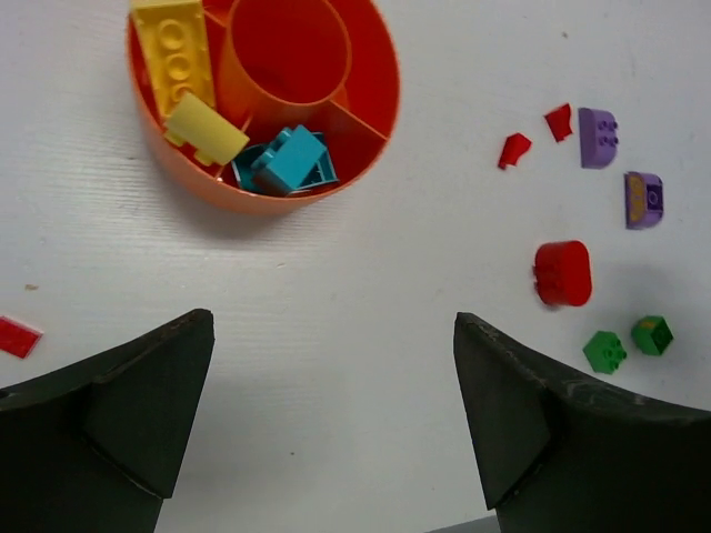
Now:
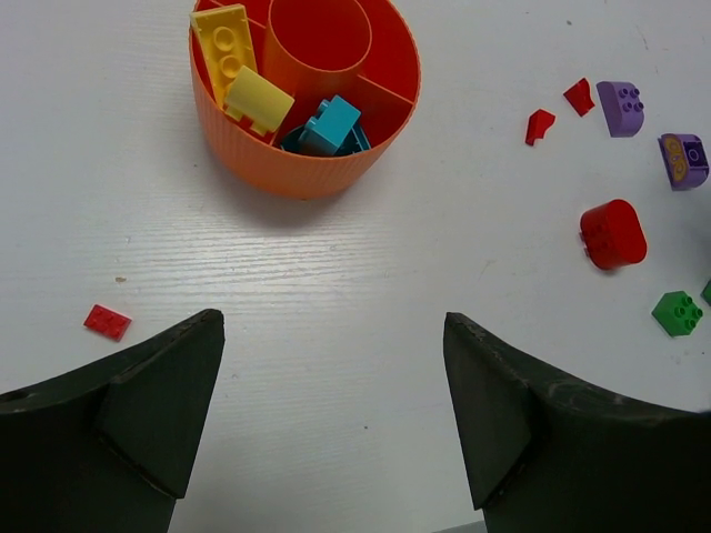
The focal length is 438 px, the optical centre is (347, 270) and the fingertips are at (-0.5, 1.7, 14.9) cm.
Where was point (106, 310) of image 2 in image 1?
[13, 322]
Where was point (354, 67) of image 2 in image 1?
[326, 99]
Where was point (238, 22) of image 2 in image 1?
[191, 18]
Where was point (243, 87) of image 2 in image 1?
[188, 116]
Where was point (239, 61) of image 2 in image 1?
[189, 62]
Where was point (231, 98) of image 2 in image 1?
[172, 123]
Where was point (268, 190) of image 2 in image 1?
[212, 204]
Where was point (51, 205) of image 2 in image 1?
out of view
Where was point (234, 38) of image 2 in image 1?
[186, 34]
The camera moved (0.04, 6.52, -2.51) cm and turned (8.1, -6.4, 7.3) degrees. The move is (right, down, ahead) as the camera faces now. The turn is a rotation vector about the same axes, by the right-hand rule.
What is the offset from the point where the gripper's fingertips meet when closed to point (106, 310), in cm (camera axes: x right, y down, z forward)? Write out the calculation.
In image 1: (13, 322)
Lens distortion: small
Without the rotation = (13, 322) rotated by (-8.1, 6.4, -7.3) degrees = (88, 418)
Disparity in y = 418 - 310 = 108 px
Pixels from centre = 418 - 270 = 148 px
Depth = (focal length · move down - pixels from centre · move ahead) / disparity = (438 · 6.52 - 148 · (-2.51)) / 108 = (2855.76 - (-371.48)) / 108 = 3227.24 / 108 = 29.9 cm
Right of the camera ≈ -16.6 cm
Down from the camera ≈ 2.7 cm
From the fingertips = (right, down, depth) - fingertips = (-16.6, 2.7, 29.9) - (-0.5, 1.7, 14.9) = (-16.1, 1.0, 15.0) cm
Between the fingers? no
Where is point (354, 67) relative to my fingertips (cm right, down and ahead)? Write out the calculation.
In image 1: (326, 99)
Lens distortion: small
Without the rotation = (326, 99) rotated by (-8.1, 6.4, -7.3) degrees = (358, 168)
Disparity in y = 168 - 67 = 101 px
Pixels from centre = 168 - 270 = -102 px
Depth = (focal length · move down - pixels from centre · move ahead) / disparity = (438 · 6.52 - (-102) · (-2.51)) / 101 = (2855.76 - 256.02) / 101 = 2599.74 / 101 = 25.7 cm
Right of the camera ≈ 0.5 cm
Down from the camera ≈ -12.1 cm
From the fingertips = (right, down, depth) - fingertips = (0.5, -12.1, 25.7) - (-0.5, 1.7, 14.9) = (1.0, -13.8, 10.8) cm
Between the fingers? no
